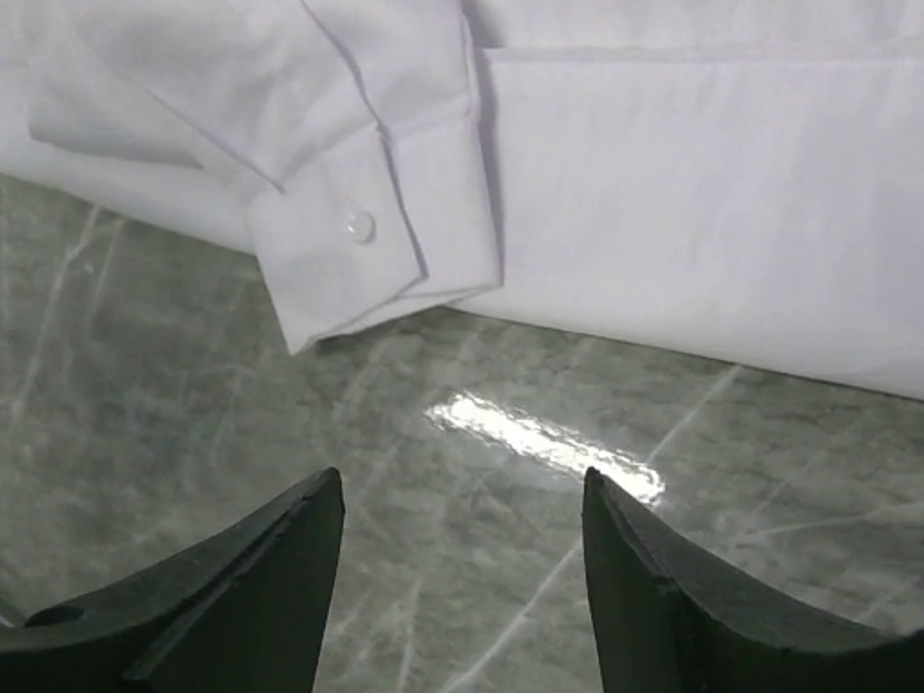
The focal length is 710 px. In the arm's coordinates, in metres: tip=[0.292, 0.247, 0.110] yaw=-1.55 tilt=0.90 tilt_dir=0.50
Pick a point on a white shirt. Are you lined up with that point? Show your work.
White shirt: pixel (782, 170)
Where the gripper would land, going straight down: (621, 430)
Offset right in the picture: about 0.048 m
Offset up in the picture: about 0.076 m
Picture right, in the arm's axes = (cos(yaw), sin(yaw)) = (cos(-1.55), sin(-1.55)) = (0.021, -1.000)
Picture up, in the arm's axes = (-sin(yaw), cos(yaw)) = (1.000, 0.021)
Move = offset right * picture right + offset up * picture up = 0.048 * (0.021, -1.000) + 0.076 * (1.000, 0.021) = (0.077, -0.046) m
Goal = tip + move = (0.292, 0.247) + (0.077, -0.046) = (0.369, 0.201) m
Length of the move = sqrt(0.077^2 + (-0.046)^2) = 0.090 m
Lined up (within 0.02 m)? 0.090 >= 0.02, so no
